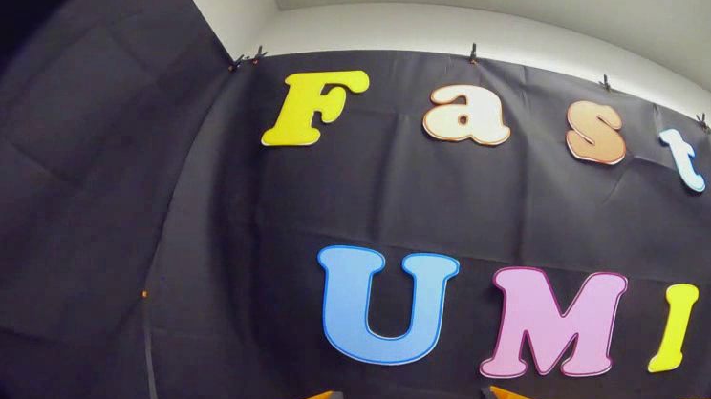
The spot at (450, 185) vs the spot at (289, 156), which is nearer the lens?

the spot at (450, 185)

does the spot at (519, 25) exceed 400 millimeters in distance from the camera
Answer yes or no.

yes

From the spot at (200, 212), how far is the spot at (450, 185)?

650 millimeters

The spot at (200, 212) is how far from the camera?

754 millimeters

